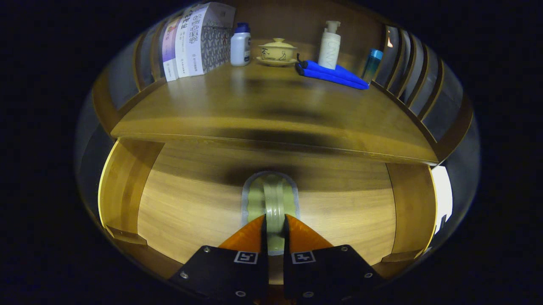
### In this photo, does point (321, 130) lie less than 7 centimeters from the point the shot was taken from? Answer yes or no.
no

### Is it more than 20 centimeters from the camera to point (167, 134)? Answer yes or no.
no

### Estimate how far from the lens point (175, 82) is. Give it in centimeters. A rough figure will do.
17 centimeters

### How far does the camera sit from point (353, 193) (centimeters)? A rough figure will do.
20 centimeters

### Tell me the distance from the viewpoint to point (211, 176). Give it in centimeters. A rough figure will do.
20 centimeters

